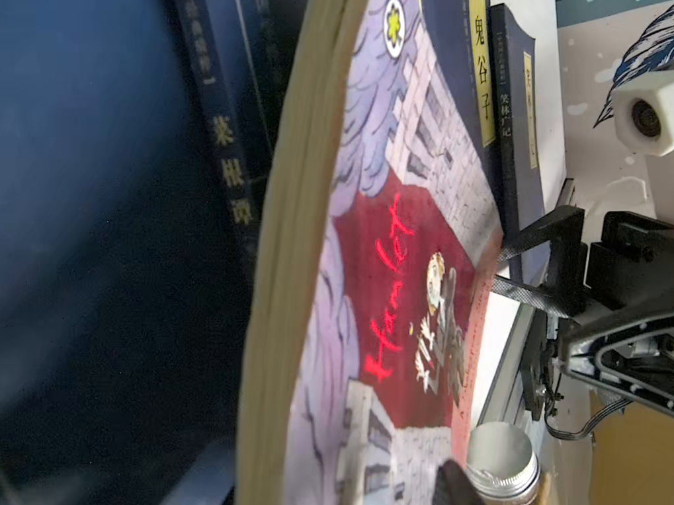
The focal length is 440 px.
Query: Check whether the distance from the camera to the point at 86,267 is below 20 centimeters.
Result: yes
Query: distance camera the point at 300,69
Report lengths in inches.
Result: 3.4 inches
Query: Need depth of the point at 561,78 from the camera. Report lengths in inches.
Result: 25.2 inches
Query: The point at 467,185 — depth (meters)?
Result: 0.179 meters
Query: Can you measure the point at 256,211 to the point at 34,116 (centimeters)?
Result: 4.6 centimeters
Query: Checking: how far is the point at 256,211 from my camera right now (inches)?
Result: 4.2 inches
